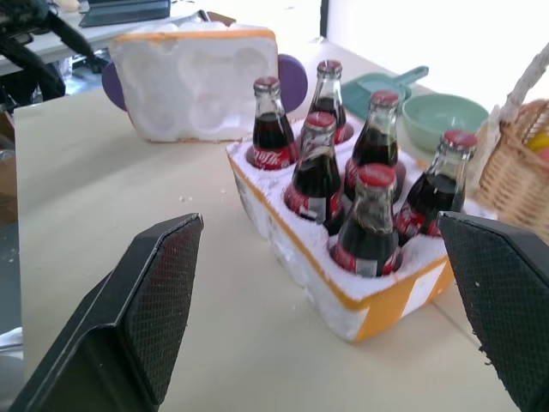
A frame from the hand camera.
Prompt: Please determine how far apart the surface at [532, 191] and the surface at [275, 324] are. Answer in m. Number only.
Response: 0.322

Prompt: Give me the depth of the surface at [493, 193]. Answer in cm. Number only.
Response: 41.3

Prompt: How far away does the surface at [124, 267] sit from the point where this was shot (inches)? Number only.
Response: 2.7

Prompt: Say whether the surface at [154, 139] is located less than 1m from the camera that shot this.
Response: Yes.

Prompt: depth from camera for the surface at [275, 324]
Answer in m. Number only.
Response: 0.353

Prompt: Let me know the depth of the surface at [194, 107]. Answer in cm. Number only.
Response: 55.1

